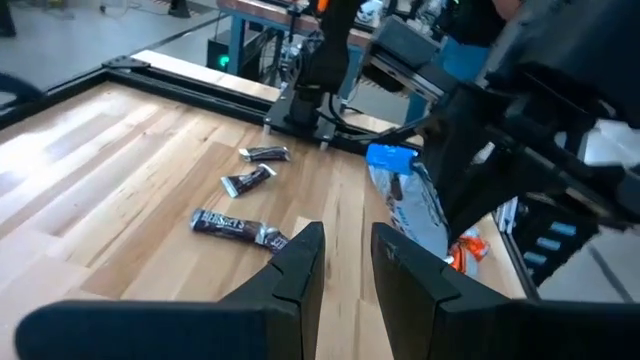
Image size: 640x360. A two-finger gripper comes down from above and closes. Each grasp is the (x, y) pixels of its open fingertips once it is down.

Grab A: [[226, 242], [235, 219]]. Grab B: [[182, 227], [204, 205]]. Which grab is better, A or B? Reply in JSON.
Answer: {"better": "A", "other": "slips"}

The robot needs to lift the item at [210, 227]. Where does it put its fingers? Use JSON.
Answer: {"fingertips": [[225, 243], [235, 216]]}

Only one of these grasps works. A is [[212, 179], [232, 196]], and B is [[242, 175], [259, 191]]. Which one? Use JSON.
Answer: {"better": "B", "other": "slips"}

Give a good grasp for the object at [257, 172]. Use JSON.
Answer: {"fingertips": [[218, 186], [277, 177]]}

